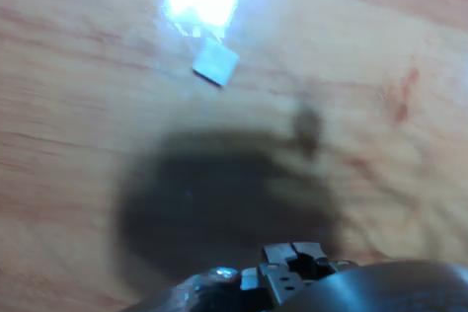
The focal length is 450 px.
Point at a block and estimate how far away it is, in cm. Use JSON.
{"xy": [215, 62], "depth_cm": 39.2}
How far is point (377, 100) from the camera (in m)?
0.41
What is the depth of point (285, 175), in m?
0.43
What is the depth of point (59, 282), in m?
0.44
